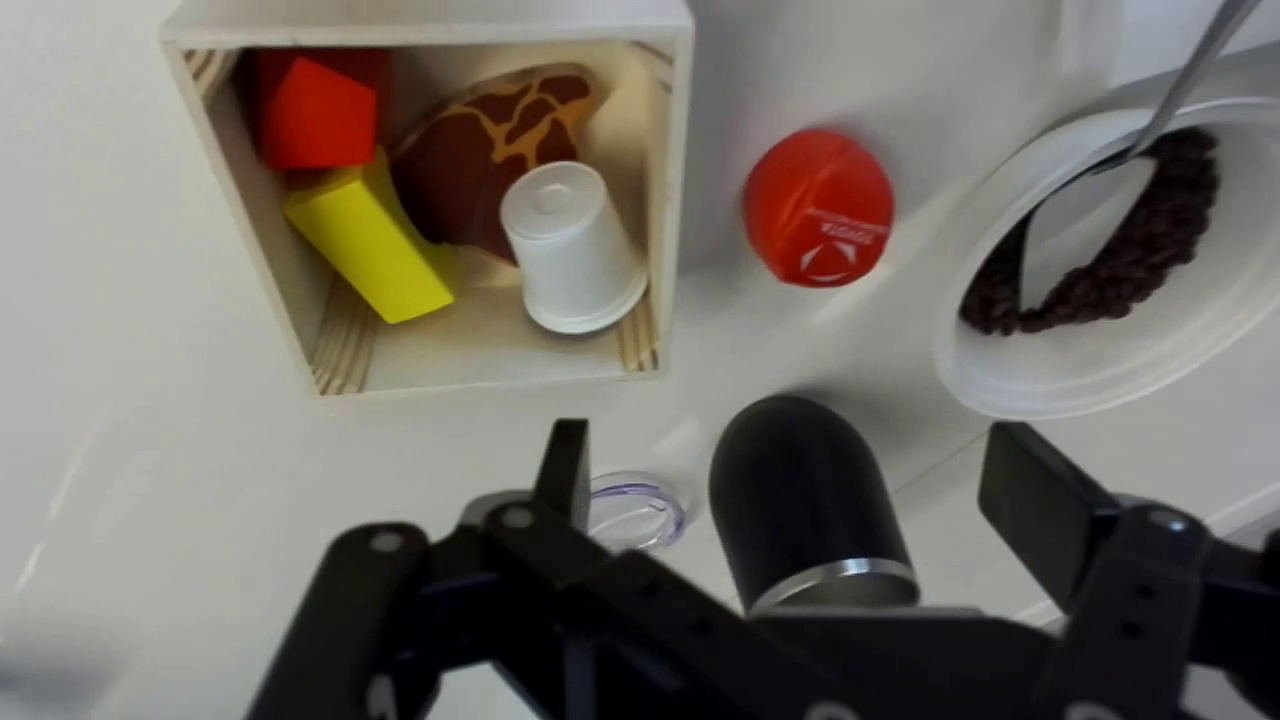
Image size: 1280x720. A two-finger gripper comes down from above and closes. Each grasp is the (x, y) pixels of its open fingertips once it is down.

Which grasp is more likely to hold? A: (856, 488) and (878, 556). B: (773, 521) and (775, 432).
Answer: A

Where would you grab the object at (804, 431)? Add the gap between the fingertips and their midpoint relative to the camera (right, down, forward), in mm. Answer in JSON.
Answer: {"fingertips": [[720, 568], [909, 519]], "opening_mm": 90, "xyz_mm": [79, 84, 341]}

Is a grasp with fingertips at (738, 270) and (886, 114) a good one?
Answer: Yes

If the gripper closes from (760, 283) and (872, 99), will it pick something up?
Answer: Yes

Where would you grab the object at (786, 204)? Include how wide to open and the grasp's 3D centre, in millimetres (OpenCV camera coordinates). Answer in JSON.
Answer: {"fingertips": [[724, 250], [899, 144]], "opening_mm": 75, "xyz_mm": [63, -64, 284]}

